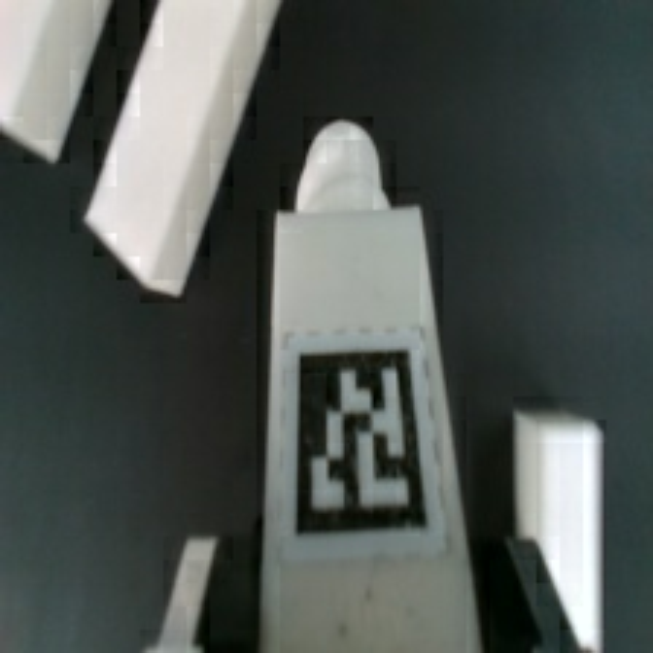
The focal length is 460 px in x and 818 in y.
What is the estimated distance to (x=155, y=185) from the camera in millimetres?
182

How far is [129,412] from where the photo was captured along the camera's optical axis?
0.212 meters

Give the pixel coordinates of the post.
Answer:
(357, 351)

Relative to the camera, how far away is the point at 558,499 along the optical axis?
16.8 cm

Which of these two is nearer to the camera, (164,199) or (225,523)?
(164,199)

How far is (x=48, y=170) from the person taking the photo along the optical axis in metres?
0.218

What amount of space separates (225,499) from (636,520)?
175mm

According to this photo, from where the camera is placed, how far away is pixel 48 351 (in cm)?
21.6

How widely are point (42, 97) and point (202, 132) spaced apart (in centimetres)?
7.4

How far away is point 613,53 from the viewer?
0.647 ft

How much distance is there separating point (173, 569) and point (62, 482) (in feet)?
0.188

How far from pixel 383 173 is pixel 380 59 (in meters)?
0.029

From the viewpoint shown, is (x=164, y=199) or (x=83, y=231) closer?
(x=164, y=199)

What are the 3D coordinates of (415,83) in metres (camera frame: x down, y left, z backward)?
(-0.060, -0.037, -0.205)

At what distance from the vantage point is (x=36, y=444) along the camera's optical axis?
0.215 metres

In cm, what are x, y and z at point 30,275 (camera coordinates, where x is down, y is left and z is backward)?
(-1.2, 14.2, -21.8)

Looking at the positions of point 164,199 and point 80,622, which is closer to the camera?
point 164,199

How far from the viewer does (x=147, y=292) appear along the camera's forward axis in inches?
8.36
